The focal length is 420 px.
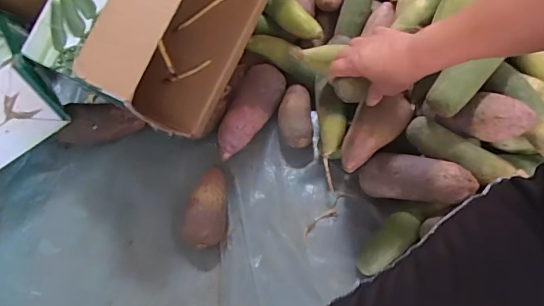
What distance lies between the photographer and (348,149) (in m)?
0.655

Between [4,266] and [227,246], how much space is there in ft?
1.186

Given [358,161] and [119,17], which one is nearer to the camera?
[119,17]

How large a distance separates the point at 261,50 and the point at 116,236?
410 mm

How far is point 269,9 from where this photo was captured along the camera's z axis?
0.777m

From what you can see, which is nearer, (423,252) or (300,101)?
(423,252)

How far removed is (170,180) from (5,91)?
0.279m

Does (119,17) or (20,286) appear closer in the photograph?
(119,17)

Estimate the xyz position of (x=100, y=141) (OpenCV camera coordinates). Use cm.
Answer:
(-30.4, -2.0, 73.9)

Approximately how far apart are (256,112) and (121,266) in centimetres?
33.7

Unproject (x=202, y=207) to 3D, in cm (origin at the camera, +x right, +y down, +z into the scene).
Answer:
(-10.9, 8.4, 65.0)

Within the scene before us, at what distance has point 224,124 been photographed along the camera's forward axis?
0.724 meters

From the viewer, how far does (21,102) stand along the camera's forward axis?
0.635 meters

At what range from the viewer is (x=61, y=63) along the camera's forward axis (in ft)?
1.959

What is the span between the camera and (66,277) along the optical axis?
66.6cm

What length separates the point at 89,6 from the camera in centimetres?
60.2

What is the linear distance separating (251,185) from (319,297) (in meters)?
0.215

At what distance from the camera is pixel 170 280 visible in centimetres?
65.8

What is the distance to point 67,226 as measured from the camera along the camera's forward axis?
706mm

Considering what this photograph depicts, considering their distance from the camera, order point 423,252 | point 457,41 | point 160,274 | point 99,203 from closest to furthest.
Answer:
point 423,252, point 457,41, point 160,274, point 99,203

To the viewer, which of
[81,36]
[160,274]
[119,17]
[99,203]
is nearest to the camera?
[119,17]

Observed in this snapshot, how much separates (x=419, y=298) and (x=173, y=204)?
0.489 metres

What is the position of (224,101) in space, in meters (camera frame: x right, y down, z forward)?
(-0.086, -0.093, 0.753)
